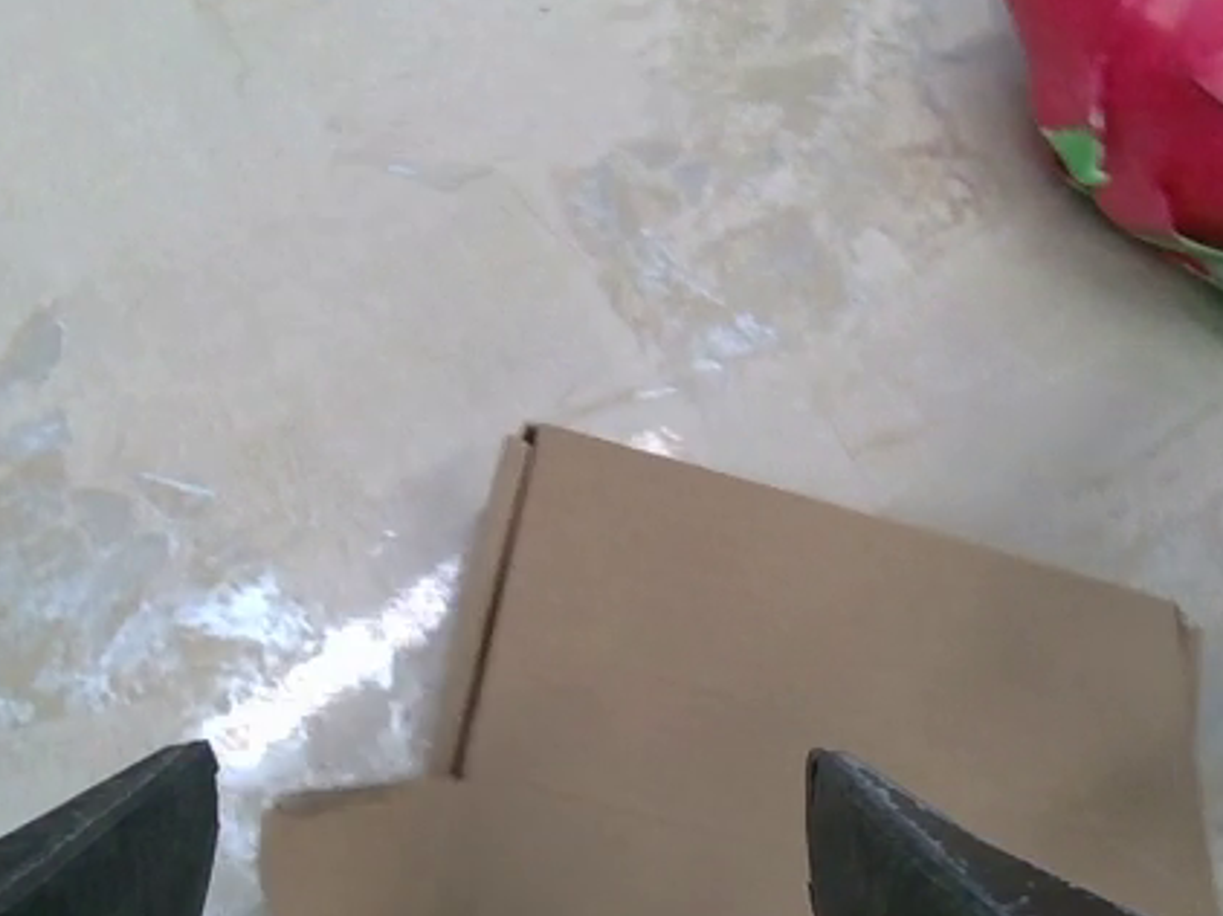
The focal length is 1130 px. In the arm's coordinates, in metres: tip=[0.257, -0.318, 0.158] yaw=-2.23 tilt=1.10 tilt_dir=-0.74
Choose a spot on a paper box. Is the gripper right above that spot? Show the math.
Paper box: pixel (581, 902)
Spot straight below the gripper: (460, 808)
Error right in the image: about 0.024 m
Error up in the image: about -0.018 m
Image right, in the arm's axes = (cos(yaw), sin(yaw)) = (cos(-2.23), sin(-2.23)) = (-0.612, -0.790)
Image up, in the arm's axes = (-sin(yaw), cos(yaw)) = (0.790, -0.612)
Move = error right * image right + error up * image up = 0.024 * (-0.612, -0.790) + (-0.018) * (0.790, -0.612) = (-0.029, -0.008) m
Target = tip + move = (0.257, -0.318) + (-0.029, -0.008) = (0.228, -0.326) m
Length of the move = sqrt((-0.029)^2 + (-0.008)^2) = 0.030 m
Lined up (within 0.02 m)? 0.030 >= 0.02, so no
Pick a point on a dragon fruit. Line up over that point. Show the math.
Dragon fruit: pixel (1218, 27)
Spot straight below the gripper: (460, 808)
Error right in the image: about 0.194 m
Error up in the image: about 0.206 m
Image right, in the arm's axes = (cos(yaw), sin(yaw)) = (cos(-2.23), sin(-2.23)) = (-0.612, -0.790)
Image up, in the arm's axes = (-sin(yaw), cos(yaw)) = (0.790, -0.612)
Move = error right * image right + error up * image up = 0.194 * (-0.612, -0.790) + 0.206 * (0.790, -0.612) = (0.044, -0.279) m
Target = tip + move = (0.257, -0.318) + (0.044, -0.279) = (0.301, -0.597) m
Length of the move = sqrt(0.044^2 + (-0.279)^2) = 0.282 m
Lined up already (within 0.02 m)? 0.282 >= 0.02, so no
